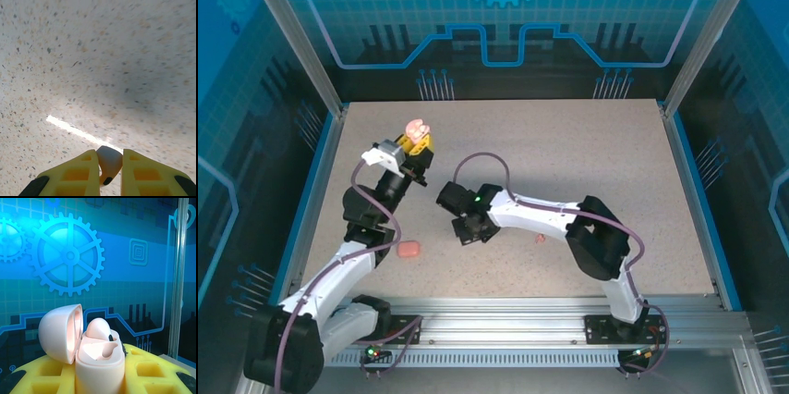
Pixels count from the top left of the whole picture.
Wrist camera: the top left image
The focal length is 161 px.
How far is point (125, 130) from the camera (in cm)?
13.9
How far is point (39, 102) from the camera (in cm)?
14.3
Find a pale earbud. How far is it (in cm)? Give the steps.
Pixel: (108, 156)
Opposite edges: (108, 147), (112, 179)
Span in pixels = √((112 − 108)² + (179 − 147)²) = 32 px
Real span ≈ 1.8 cm
Depth = focal length × real span ÷ span in pixels = 161 × 1.8 ÷ 32 = 9.1 cm
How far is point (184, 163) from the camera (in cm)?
13.9
